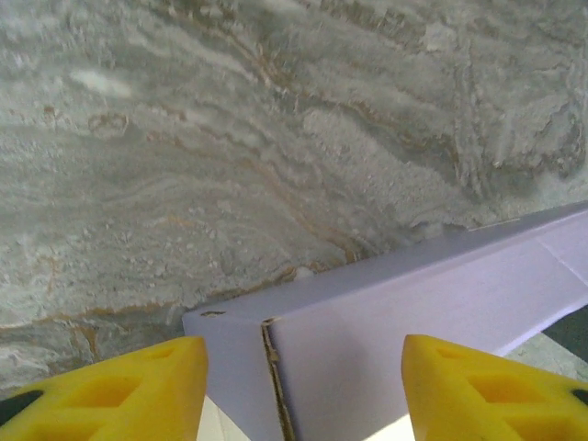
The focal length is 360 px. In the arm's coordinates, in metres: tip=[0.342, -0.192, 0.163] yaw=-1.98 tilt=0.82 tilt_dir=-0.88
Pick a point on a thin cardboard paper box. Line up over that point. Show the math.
Thin cardboard paper box: pixel (305, 353)
Spot straight below the gripper: (303, 356)
Gap right in the picture: about 0.000 m
Gap up in the picture: about 0.001 m
Picture right, in the arm's axes = (cos(yaw), sin(yaw)) = (cos(-1.98), sin(-1.98)) = (-0.398, -0.917)
Picture up, in the arm's axes = (-sin(yaw), cos(yaw)) = (0.917, -0.398)
Move = gap right * picture right + gap up * picture up = 0.000 * (-0.398, -0.917) + 0.001 * (0.917, -0.398) = (0.001, 0.000) m
New position = tip + move = (0.342, -0.192) + (0.001, 0.000) = (0.343, -0.192) m
Distance to move = sqrt(0.001^2 + 0.000^2) = 0.001 m
Lined up before moving (within 0.02 m)? 0.001 < 0.02, so yes
